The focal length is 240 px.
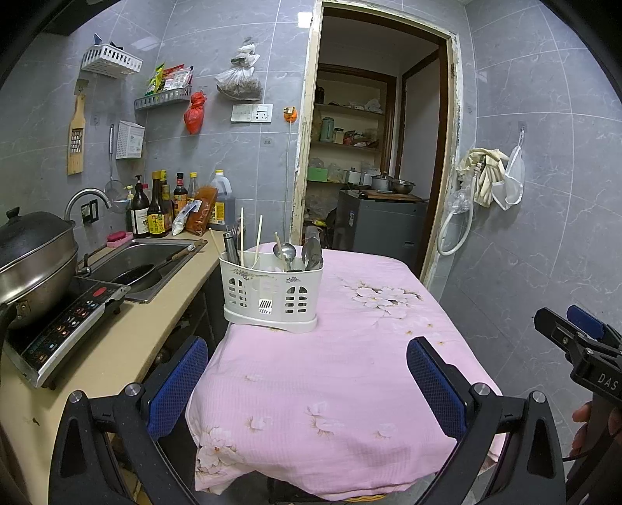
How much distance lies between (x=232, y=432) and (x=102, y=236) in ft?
2.973

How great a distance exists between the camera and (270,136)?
34.33 inches

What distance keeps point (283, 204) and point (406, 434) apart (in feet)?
3.091

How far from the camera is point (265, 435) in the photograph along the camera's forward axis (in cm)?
22.3

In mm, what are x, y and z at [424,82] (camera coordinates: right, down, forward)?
(897, -1433, 1237)

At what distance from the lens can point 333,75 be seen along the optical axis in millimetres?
1715

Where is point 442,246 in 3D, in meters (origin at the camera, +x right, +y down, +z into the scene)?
(0.688, -0.120, 1.072)

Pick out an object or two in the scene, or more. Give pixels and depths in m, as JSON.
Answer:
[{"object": "pink-clothed table", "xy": [350, 373], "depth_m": 0.343}, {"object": "white utensil caddy", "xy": [272, 293], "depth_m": 0.403}, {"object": "counter", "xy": [128, 342], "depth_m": 0.325}]

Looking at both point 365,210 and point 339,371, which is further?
point 365,210

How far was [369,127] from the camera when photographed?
2017 millimetres

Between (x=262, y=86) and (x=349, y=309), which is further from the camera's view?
(x=262, y=86)

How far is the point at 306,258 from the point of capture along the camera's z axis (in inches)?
16.44

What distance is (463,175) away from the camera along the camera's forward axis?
846mm

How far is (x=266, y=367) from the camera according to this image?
0.340m

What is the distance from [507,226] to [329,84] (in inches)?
81.30

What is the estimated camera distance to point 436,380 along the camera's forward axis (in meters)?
0.077

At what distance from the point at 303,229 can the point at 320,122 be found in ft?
3.482

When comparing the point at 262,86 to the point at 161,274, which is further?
the point at 262,86
